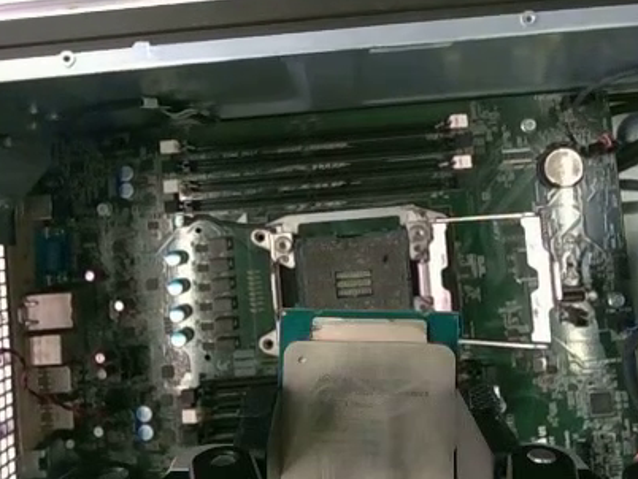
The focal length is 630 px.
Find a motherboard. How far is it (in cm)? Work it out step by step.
Position in the image: (184, 230)
Edge pixels: (20, 309), (626, 285)
Size in the image = sqrt((626 - 20)^2 + (309 - 285)^2) = 606 px
Physical size ≈ 30.3 cm
Distance = focal length * physical size / size in the image = 630 * 30.3 / 606 = 31.5 cm
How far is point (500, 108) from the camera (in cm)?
33.3
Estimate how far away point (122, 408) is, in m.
0.322
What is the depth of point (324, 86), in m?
0.281
